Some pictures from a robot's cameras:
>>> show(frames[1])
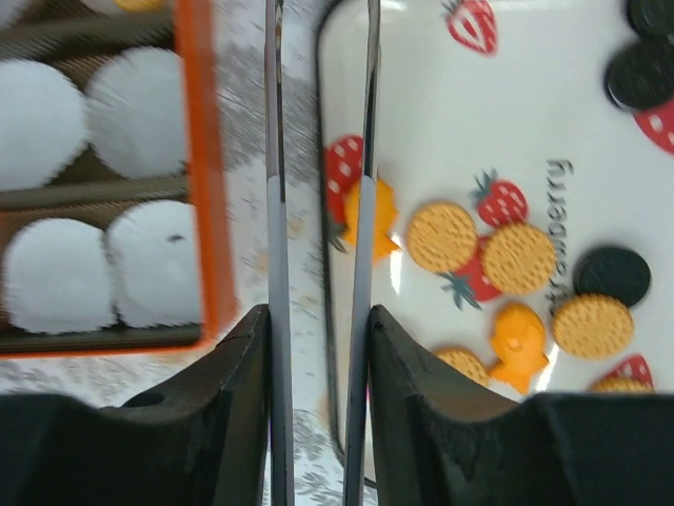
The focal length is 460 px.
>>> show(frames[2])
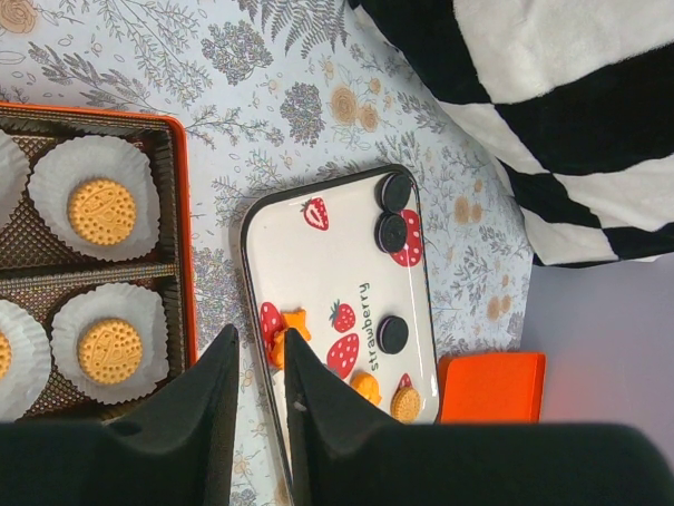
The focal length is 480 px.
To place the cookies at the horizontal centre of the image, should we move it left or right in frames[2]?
Right
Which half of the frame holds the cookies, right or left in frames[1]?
Right
